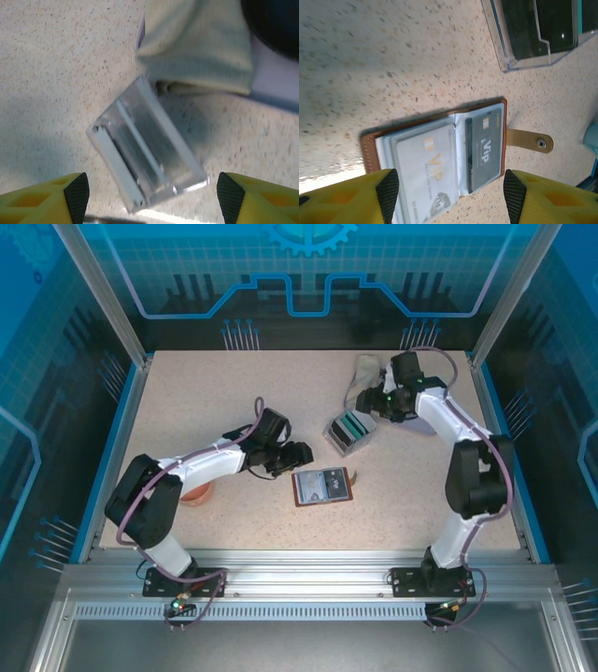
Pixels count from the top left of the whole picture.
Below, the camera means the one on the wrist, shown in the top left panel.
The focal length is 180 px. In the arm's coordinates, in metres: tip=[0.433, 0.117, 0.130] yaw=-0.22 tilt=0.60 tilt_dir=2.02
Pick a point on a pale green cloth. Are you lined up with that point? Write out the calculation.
Pale green cloth: at (201, 42)
Going straight down, the gripper lands at: (194, 144)
Gap right in the picture ≈ 0.012 m
Gap up in the picture ≈ 0.103 m
Picture right, in the arm's axes = (cos(yaw), sin(yaw)) = (cos(-0.22), sin(-0.22)) = (0.976, -0.218)
Picture up, in the arm's axes = (-sin(yaw), cos(yaw)) = (0.218, 0.976)
Move = gap right * picture right + gap up * picture up = 0.012 * (0.976, -0.218) + 0.103 * (0.218, 0.976) = (0.034, 0.098) m
New position = tip + move = (0.433, 0.117) + (0.034, 0.098) = (0.467, 0.215) m
Distance to move = sqrt(0.034^2 + 0.098^2) = 0.104 m
Lined up (within 0.02 m)? 0.104 >= 0.02, so no
